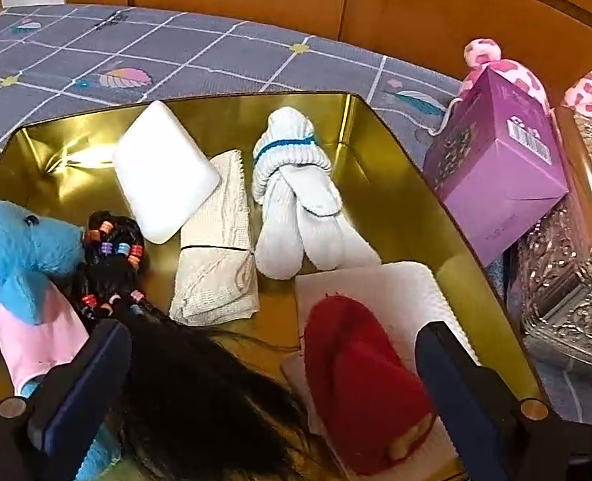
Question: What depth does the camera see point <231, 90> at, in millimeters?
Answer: 387 millimeters

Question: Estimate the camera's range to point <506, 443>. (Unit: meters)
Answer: 0.064 meters

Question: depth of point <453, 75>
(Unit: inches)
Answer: 20.0 inches

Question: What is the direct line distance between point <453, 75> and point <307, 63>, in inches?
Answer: 8.7 inches

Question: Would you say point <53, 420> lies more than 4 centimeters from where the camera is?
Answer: yes

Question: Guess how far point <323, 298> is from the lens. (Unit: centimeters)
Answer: 22.8 centimeters

